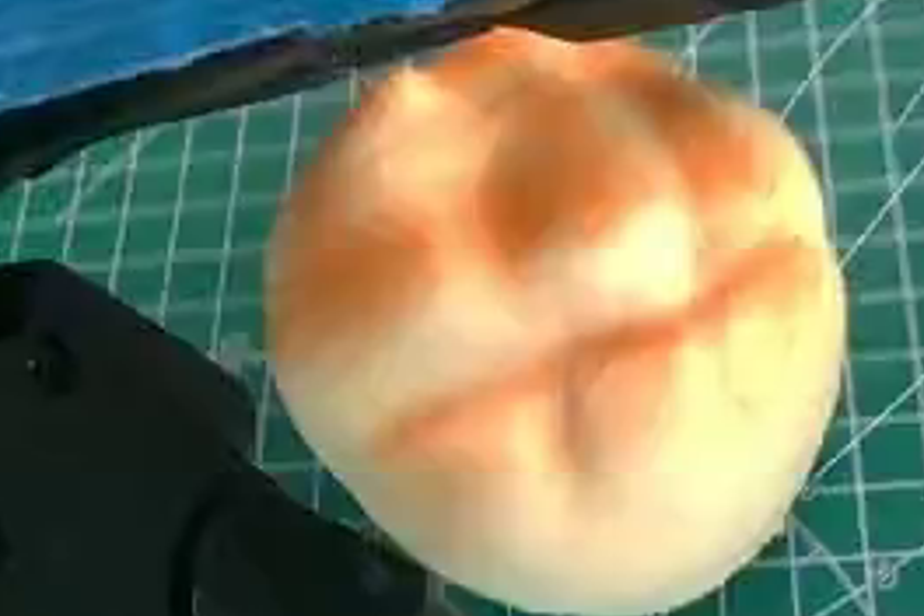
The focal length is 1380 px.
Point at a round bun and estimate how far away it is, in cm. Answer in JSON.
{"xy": [554, 320], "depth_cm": 14.0}
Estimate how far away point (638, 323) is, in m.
0.140
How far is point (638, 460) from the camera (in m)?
0.138
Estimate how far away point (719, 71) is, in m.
0.226
